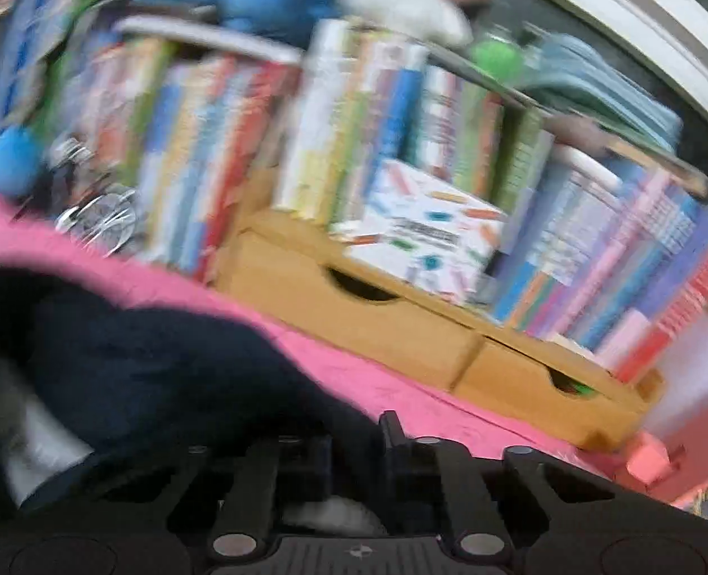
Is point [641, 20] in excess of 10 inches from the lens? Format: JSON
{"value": true}

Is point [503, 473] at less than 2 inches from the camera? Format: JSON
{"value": false}

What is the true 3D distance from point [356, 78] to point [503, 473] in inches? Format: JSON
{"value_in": 15.0}

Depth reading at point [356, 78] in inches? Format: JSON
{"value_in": 14.7}

